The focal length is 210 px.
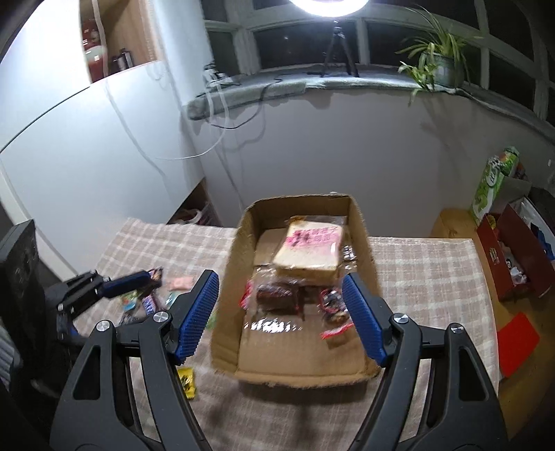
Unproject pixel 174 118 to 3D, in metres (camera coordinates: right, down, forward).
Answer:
(-0.363, -0.352, 0.620)

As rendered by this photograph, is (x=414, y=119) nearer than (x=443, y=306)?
No

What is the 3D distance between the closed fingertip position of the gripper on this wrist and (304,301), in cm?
14.7

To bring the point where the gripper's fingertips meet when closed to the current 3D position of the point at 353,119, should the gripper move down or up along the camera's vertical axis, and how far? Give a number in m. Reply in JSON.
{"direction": "up", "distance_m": 0.324}

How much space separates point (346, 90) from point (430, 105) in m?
0.253

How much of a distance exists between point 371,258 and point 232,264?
0.553 ft

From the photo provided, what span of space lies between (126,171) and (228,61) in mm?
952

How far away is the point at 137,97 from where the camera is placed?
0.450 meters

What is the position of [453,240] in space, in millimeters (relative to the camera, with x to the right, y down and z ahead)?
(299, 36, 275)

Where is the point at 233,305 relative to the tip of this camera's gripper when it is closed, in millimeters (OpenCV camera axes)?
(-55, 68, 111)

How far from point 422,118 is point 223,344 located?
2.262ft

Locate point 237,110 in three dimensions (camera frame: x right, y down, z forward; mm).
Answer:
(-130, -345, 608)

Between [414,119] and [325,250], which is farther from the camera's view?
[414,119]

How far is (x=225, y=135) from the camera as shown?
0.682 meters

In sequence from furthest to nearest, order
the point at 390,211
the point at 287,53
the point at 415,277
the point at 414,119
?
the point at 287,53
the point at 390,211
the point at 414,119
the point at 415,277

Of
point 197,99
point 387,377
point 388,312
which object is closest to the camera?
point 387,377

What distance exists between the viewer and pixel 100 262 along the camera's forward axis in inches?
14.69

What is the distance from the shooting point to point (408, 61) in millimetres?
816

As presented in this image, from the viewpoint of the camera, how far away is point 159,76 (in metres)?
0.505

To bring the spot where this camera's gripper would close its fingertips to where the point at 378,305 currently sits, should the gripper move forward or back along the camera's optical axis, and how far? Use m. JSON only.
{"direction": "back", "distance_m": 0.049}

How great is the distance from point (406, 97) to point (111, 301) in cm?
84.8

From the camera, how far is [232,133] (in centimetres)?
67.2

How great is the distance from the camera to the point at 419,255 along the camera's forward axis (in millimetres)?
275

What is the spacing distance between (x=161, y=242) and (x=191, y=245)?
0.277ft

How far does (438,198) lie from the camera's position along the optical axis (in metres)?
0.614

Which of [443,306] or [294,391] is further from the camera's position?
[443,306]

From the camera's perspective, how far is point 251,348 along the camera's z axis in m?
0.223
